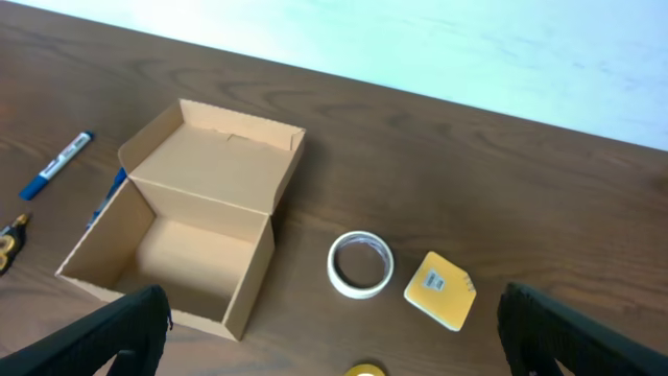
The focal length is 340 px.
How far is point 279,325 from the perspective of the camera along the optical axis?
0.436 m

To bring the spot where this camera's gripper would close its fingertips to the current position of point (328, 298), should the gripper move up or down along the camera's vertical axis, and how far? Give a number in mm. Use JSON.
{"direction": "down", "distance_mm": 116}

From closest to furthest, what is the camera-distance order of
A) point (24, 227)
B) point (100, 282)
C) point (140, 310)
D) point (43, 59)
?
1. point (140, 310)
2. point (100, 282)
3. point (24, 227)
4. point (43, 59)

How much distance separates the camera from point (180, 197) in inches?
16.97

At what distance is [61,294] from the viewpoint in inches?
17.24

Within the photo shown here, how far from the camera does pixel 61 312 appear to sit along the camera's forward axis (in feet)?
1.397

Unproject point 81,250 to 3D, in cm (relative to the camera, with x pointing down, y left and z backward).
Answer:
(7.1, 27.8, -37.5)

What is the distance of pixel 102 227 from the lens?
39.9 cm

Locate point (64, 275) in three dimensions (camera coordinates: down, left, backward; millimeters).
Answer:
(95, 286, -360)

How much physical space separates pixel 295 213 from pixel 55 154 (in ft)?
1.346

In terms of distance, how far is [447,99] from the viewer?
684mm

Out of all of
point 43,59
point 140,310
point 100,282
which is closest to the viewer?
point 140,310

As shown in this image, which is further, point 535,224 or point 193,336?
point 535,224

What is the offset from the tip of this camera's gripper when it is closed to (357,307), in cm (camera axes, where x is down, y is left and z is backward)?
(12.8, -3.6, -36.0)

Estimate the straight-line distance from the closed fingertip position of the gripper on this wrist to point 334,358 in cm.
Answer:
37.1

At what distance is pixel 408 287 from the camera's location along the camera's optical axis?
1.505 ft

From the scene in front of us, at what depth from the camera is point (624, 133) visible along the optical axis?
63.9 centimetres

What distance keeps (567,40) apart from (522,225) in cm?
30.2

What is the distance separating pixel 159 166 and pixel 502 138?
585 mm

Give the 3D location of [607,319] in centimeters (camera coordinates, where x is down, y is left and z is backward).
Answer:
(18.4, -38.5, -46.6)

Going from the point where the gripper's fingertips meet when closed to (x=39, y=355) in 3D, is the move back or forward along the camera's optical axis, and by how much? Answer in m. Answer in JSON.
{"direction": "back", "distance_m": 0.034}

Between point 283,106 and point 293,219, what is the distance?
0.795 feet

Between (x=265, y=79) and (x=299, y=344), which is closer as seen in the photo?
(x=299, y=344)

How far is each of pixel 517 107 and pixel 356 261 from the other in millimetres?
450

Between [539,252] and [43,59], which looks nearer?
[539,252]

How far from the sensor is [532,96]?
0.628 metres

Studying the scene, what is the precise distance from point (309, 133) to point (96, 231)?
35.4 cm
